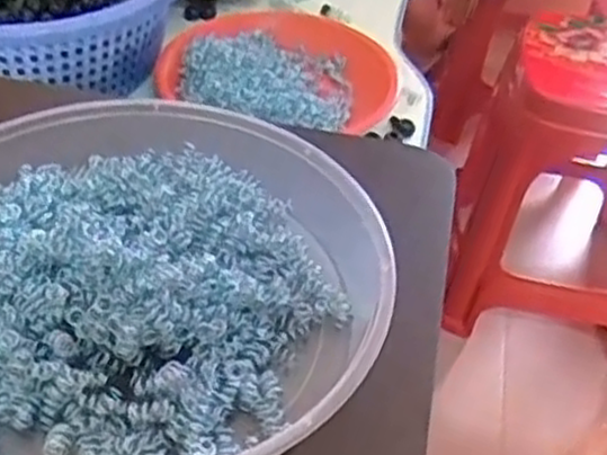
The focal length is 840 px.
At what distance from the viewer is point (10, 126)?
0.427 meters

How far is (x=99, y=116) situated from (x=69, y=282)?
0.122m

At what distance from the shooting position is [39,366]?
34.1 cm

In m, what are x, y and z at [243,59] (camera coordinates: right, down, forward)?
(-0.050, -0.141, 0.696)

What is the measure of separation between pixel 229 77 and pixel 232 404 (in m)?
0.376

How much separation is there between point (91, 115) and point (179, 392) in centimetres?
18.1

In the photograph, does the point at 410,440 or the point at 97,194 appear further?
the point at 97,194

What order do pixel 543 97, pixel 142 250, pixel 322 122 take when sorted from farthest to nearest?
pixel 543 97 → pixel 322 122 → pixel 142 250

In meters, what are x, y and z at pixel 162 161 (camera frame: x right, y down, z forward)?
(-0.077, -0.036, 0.451)

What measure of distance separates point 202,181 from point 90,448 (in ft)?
0.525

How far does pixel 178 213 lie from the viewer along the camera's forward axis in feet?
1.336

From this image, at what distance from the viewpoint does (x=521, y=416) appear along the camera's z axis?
1.419 m

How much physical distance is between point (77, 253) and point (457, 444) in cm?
117.8

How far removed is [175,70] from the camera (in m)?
0.683

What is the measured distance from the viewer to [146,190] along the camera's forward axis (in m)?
0.425

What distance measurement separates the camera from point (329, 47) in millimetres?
748

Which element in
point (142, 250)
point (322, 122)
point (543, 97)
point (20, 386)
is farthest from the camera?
point (543, 97)

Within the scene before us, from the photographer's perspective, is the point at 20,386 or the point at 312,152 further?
the point at 312,152

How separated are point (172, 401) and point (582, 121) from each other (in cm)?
92.6

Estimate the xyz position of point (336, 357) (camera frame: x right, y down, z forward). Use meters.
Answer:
(0.014, 0.058, 0.376)

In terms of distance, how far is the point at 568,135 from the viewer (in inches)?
45.87

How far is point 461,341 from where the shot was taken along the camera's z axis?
4.843ft

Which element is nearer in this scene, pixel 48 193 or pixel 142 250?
pixel 142 250
